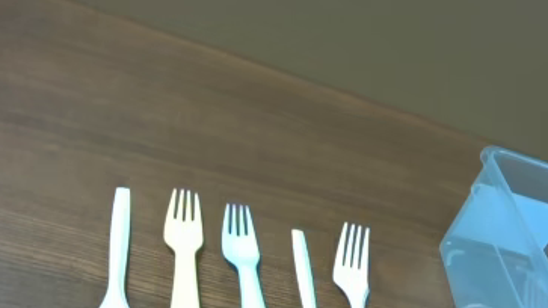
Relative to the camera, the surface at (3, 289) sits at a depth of 0.269 m.
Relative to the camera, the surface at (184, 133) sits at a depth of 0.440 m.
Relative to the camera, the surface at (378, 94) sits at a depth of 0.613 m.
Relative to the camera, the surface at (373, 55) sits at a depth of 0.586 m.
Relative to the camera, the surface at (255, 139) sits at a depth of 0.464 m.
